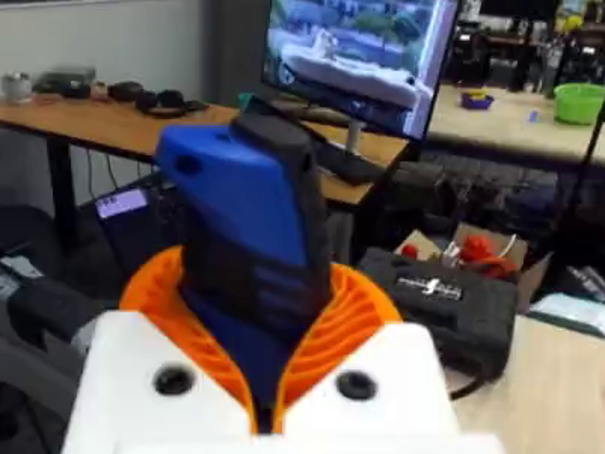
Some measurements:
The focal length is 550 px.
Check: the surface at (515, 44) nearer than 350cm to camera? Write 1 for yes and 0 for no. 0
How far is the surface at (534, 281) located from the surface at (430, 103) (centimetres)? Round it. Approximately 56cm.
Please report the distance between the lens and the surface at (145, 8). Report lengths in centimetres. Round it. Approximately 297cm.
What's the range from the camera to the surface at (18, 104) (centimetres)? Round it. 205cm.
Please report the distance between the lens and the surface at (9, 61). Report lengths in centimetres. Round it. The depth is 228cm.
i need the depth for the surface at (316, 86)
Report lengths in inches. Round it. Depth: 67in.
